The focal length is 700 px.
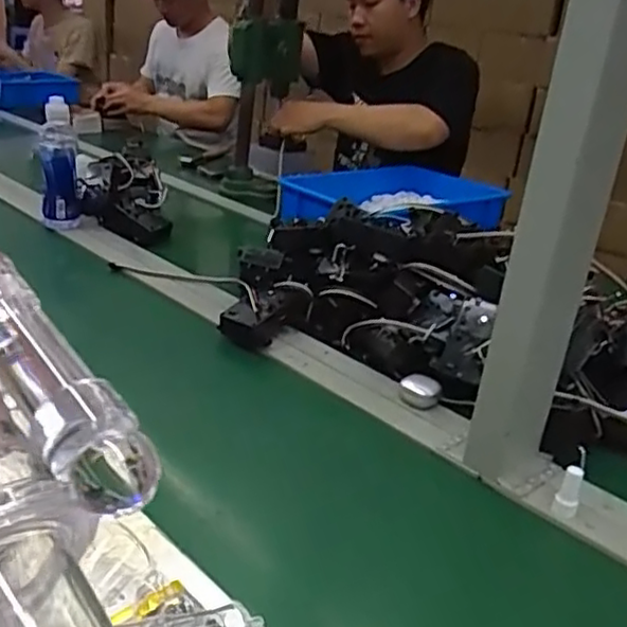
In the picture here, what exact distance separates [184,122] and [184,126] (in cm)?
2.3

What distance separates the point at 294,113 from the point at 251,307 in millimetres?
713

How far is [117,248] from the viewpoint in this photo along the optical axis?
1.24 meters

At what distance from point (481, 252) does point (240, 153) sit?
2.716ft

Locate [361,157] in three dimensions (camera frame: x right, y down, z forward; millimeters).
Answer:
(118, -397, 1813)

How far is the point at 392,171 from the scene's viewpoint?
1570 millimetres

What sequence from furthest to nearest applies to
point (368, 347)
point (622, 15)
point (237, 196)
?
point (237, 196)
point (368, 347)
point (622, 15)

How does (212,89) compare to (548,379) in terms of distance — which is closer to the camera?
(548,379)

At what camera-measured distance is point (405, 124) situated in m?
1.52

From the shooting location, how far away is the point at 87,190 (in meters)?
1.27

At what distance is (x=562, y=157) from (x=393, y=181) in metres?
0.98

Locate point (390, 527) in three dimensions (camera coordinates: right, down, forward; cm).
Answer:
(7.9, 22.6, 75.8)

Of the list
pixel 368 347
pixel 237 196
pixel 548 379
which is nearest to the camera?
pixel 548 379

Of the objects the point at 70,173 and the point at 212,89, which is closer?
the point at 70,173

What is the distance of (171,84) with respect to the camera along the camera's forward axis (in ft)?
7.21

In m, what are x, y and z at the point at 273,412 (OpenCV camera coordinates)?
(-0.047, 0.114, 0.811)

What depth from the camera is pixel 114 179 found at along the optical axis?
131.9cm

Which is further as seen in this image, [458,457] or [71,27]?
[71,27]

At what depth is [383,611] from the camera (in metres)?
0.75

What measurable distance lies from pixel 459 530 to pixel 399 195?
3.152ft

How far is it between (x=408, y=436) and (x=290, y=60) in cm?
99.9

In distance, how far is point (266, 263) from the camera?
99.4 centimetres

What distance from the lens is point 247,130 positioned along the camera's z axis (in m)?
1.61
